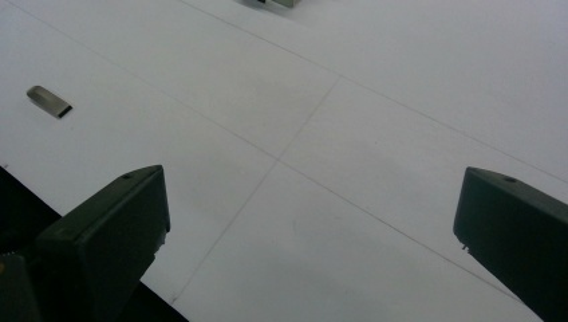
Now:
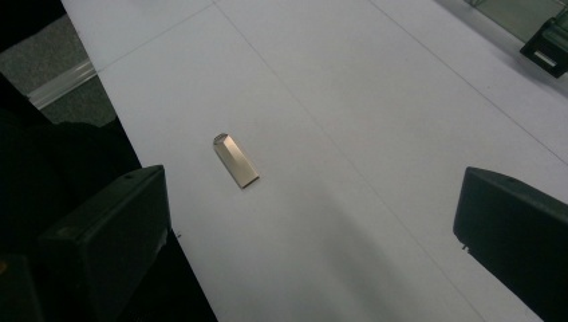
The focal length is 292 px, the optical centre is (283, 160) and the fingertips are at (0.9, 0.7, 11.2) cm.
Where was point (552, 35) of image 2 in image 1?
out of view
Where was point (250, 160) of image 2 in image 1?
[62, 98]
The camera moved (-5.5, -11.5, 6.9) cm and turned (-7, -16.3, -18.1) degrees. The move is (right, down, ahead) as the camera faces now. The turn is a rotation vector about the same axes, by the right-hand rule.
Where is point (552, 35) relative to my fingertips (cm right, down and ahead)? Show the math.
In image 1: out of view, so can't triangulate
Depth ≈ 16.0 cm
Right of the camera = (x - centre x) · depth / focal length = (552 - 283) · 16.0 / 292 = 14.7 cm
Down from the camera = (y - centre y) · depth / focal length = (35 - 160) · 16.0 / 292 = -6.8 cm
Offset = (right, down, depth) - fingertips = (14.7, -6.8, 16.0) - (0.9, 0.7, 11.2) = (13.8, -7.5, 4.8) cm
Between the fingers? no
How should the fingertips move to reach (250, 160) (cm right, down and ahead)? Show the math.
In image 1: (62, 98)
Lens distortion: small
With the camera's turn undone = (62, 98) rotated by (7, 16.3, 18.1) degrees = (195, 24)
Disparity in y = 24 - 160 = -136 px
Pixels from centre = 24 - 160 = -136 px
Depth = (focal length · move down - pixels from centre · move ahead) / disparity = (292 · (-11.5) - (-136) · 6.9) / (-136) = (-3358 - (-938.4)) / (-136) = -2419.6 / (-136) = 17.8 cm
Right of the camera = (x - centre x) · depth / focal length = (250 - 283) · 17.8 / 292 = -2.0 cm
Down from the camera = (y - centre y) · depth / focal length = (160 - 160) · 17.8 / 292 = 0.0 cm
Offset = (right, down, depth) - fingertips = (-2.0, 0.0, 17.8) - (0.9, 0.7, 11.2) = (-2.9, -0.7, 6.6) cm
Between the fingers? no
